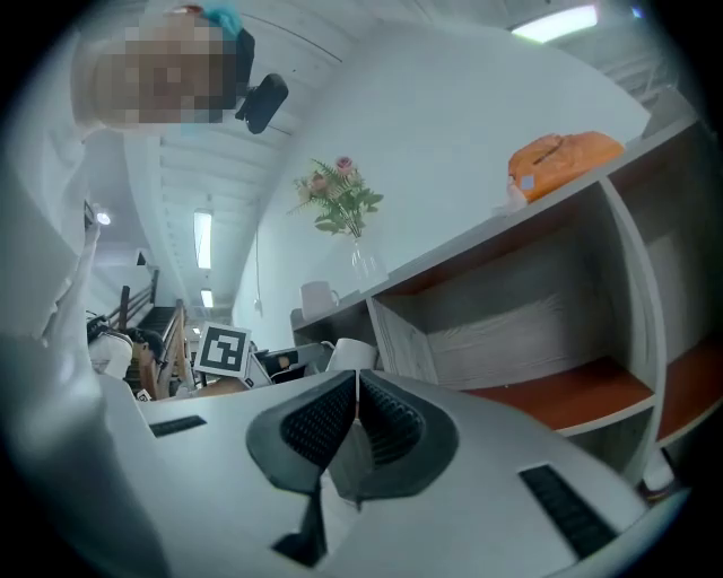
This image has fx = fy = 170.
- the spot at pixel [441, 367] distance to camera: 11.6 in
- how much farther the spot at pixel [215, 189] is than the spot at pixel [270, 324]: 12.5 in
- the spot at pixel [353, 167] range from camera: 11.0 in
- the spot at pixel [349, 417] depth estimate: 3.8 in
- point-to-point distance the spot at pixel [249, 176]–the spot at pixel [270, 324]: 64.6 in
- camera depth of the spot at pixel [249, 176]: 58.3 in
